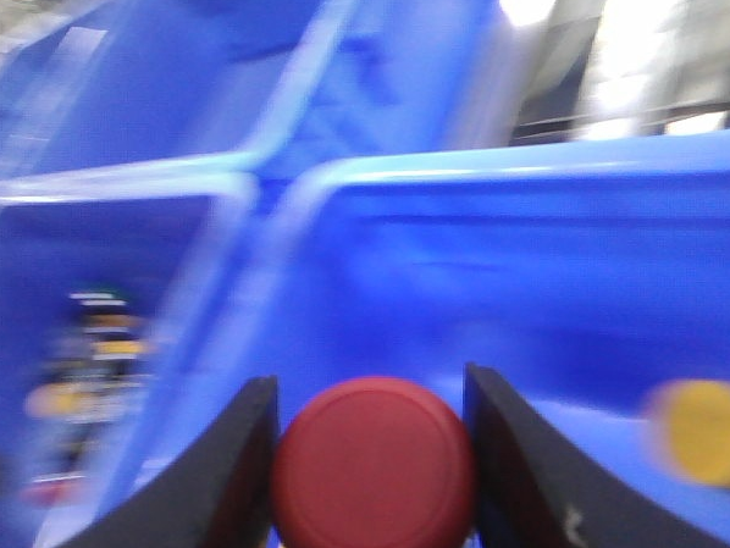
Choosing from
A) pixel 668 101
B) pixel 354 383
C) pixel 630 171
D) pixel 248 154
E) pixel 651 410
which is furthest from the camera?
pixel 668 101

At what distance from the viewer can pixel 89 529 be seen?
7.0cm

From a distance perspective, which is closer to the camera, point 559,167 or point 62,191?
point 559,167

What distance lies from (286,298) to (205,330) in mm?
53

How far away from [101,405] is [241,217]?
0.296m

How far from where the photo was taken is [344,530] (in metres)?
0.089

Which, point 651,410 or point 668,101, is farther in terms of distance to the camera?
point 668,101

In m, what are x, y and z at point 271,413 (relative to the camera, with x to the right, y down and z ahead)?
(-0.016, 0.024, 0.104)

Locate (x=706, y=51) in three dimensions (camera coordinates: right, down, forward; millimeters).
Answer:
(226, -147, 398)

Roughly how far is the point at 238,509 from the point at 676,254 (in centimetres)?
20.4

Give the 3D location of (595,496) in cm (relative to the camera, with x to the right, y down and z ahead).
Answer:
(2.7, 2.6, 7.3)

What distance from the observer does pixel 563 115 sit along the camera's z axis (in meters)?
0.433

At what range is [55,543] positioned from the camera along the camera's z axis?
270mm

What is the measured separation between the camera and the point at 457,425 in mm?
101

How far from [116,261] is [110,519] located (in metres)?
0.515

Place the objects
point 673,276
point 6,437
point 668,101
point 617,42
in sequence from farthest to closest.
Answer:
point 6,437
point 617,42
point 668,101
point 673,276

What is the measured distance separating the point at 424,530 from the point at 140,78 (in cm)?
74.3

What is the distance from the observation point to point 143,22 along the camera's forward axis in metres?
0.714

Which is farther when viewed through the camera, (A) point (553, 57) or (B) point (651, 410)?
(A) point (553, 57)

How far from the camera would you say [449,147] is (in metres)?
0.485

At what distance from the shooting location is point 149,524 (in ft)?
0.230

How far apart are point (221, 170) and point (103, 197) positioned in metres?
0.116

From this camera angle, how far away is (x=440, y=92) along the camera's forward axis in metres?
0.484
